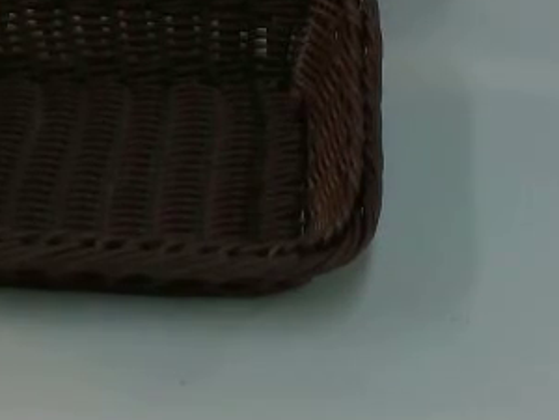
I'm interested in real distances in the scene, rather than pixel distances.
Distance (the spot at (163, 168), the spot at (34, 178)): 61mm
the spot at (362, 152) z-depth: 473mm
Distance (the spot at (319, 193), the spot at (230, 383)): 98mm
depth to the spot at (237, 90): 582mm
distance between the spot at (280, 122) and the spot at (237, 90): 32mm
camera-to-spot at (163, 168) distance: 542mm
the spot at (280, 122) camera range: 565mm
